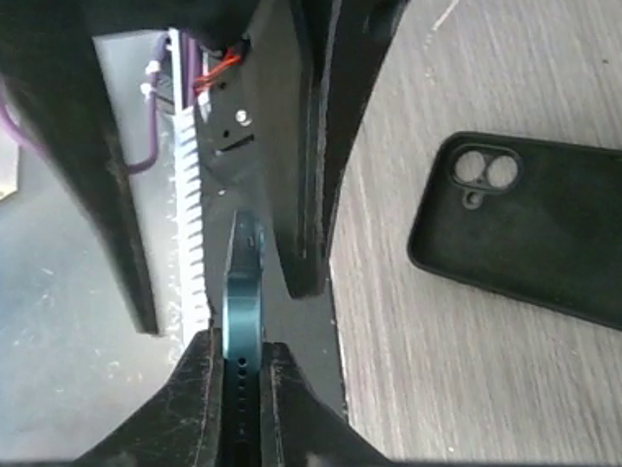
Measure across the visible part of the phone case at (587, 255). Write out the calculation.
Physical span ≈ 7.5 cm
Endpoints: (570, 314), (618, 152)
Span in the image = √((618 − 570)² + (314 − 152)²) = 169 px
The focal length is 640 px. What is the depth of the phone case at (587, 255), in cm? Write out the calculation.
Depth = focal length × physical span ÷ span in the image = 640 × 7.5 ÷ 169 = 28.4 cm
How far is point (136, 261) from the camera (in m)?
0.15
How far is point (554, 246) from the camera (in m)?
0.30
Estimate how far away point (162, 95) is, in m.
0.53
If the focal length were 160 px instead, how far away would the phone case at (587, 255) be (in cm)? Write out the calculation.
Depth = focal length × physical span ÷ span in the image = 160 × 7.5 ÷ 169 = 7.1 cm
